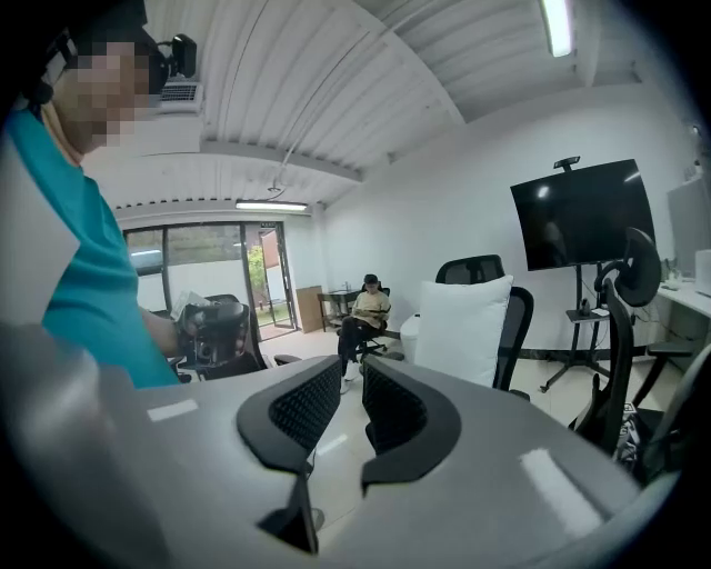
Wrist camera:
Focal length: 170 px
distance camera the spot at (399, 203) 225.6 centimetres
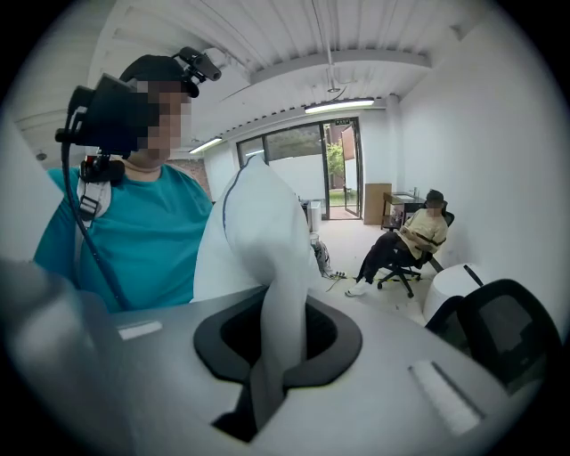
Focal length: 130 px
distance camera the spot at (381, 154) 242.7 centimetres
